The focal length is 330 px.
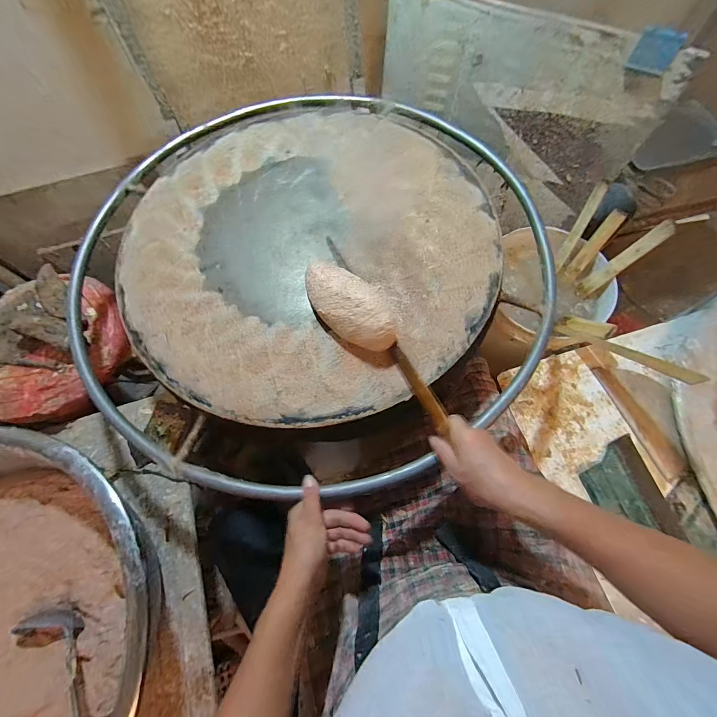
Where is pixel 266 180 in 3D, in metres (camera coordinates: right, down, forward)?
(-0.171, -0.330, 0.609)

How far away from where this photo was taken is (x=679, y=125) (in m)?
1.064

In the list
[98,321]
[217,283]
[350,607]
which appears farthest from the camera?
[98,321]

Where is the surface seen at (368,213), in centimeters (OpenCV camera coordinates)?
(1.7, -24.9, 56.6)

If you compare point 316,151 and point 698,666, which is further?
point 316,151

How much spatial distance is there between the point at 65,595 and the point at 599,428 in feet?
3.186

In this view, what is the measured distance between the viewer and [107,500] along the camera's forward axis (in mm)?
468

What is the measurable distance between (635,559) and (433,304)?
0.361 m

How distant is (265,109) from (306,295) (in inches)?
20.44

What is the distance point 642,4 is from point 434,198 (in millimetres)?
998

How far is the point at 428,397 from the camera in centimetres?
42.9

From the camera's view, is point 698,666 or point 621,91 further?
point 621,91

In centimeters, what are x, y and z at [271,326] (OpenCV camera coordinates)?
(-13.2, -4.9, 50.2)

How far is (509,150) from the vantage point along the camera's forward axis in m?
0.824

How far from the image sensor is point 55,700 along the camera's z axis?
490 mm

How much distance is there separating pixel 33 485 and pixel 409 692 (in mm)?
708

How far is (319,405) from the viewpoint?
0.459 metres

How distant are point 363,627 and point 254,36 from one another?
1.084 m

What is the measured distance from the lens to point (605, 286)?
2.386 ft

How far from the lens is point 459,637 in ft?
0.822

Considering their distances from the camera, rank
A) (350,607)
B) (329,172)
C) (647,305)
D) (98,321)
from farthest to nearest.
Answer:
1. (647,305)
2. (98,321)
3. (329,172)
4. (350,607)

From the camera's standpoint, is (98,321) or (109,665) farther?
(98,321)

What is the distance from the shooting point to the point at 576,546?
1.013 ft
